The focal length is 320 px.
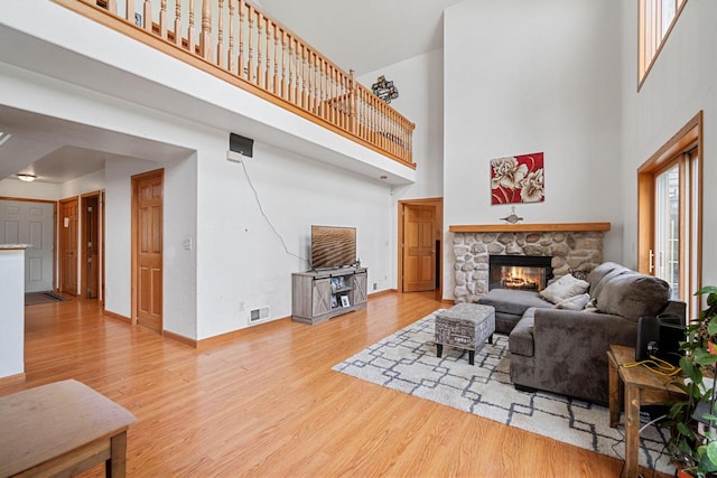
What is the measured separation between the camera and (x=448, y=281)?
5734 mm

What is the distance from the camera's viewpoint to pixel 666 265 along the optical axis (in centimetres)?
313

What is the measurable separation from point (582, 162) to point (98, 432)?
5.75 meters

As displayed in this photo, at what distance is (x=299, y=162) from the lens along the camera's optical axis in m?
4.62

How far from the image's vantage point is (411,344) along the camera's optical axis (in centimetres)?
346

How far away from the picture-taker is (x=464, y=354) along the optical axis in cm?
317

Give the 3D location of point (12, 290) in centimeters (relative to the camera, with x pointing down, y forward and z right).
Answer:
(42, 260, -280)

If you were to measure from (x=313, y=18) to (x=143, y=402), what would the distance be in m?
6.74

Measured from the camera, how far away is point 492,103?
527 centimetres

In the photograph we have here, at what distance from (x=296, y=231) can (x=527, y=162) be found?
372cm

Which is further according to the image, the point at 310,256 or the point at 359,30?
the point at 359,30

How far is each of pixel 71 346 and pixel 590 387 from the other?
4833 mm

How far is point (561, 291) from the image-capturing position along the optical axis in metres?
3.73

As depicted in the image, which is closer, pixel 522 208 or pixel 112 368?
pixel 112 368

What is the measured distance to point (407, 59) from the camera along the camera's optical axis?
6676 mm

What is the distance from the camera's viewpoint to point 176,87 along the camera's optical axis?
253cm

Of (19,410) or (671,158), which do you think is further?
(671,158)

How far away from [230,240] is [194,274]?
55 cm

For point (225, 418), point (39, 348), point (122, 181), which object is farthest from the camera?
point (122, 181)

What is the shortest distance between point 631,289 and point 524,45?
459 cm

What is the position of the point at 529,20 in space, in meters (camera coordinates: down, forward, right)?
(-3.42, 5.01, 2.67)

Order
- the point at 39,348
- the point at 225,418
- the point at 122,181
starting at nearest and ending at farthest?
the point at 225,418 < the point at 39,348 < the point at 122,181

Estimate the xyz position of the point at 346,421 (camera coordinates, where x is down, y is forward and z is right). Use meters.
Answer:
(1.17, 2.04, -0.08)
